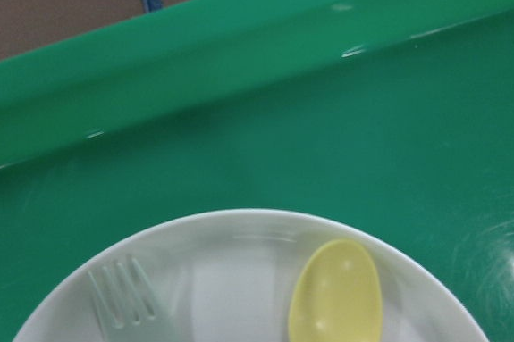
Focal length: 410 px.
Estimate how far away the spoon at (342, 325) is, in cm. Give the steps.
Real size ≈ 3.4 cm
Endpoints: (288, 325), (381, 325)
Size in the image = 381 - 288 = 93 px
Distance = focal length * real size / size in the image = 410 * 3.4 / 93 = 15.0 cm
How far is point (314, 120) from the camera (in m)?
0.161
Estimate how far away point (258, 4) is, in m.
0.129
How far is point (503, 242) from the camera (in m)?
0.162
